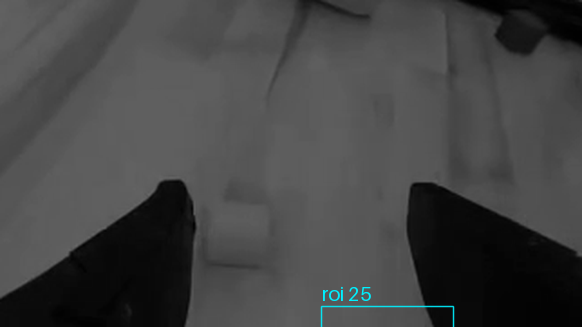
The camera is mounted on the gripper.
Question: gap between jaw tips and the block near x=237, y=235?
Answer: 18.8 centimeters

